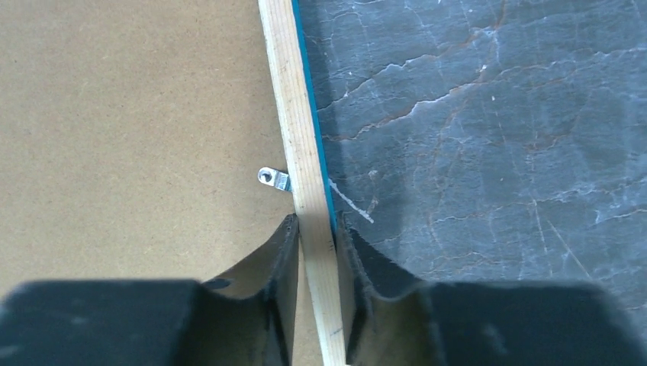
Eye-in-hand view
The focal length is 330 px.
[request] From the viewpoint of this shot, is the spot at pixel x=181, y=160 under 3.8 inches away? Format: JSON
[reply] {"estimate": false}
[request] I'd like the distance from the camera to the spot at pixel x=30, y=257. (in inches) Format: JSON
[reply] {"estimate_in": 7}
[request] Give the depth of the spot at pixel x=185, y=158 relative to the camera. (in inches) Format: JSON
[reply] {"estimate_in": 6}
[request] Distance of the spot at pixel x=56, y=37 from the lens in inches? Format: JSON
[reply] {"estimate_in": 6}
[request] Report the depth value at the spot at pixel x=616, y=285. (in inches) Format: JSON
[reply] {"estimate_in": 6}
